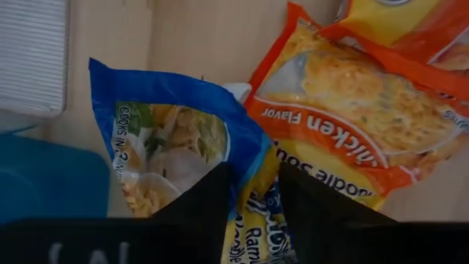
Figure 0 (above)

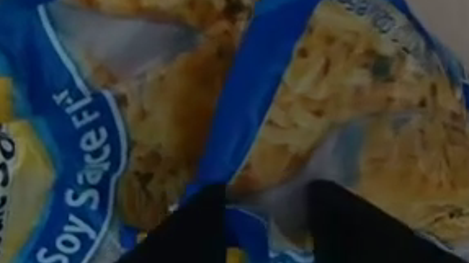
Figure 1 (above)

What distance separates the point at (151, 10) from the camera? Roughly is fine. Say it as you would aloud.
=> One hundred twenty-six millimetres
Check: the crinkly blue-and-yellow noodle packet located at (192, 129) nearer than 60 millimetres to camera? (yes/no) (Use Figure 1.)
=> No
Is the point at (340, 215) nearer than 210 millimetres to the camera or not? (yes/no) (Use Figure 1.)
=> Yes
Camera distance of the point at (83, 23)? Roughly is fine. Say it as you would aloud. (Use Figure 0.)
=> One hundred sixty-six millimetres
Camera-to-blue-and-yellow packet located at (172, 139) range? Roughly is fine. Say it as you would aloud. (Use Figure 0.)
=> One hundred one millimetres
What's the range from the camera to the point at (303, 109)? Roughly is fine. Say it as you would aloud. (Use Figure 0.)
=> One hundred twenty-five millimetres
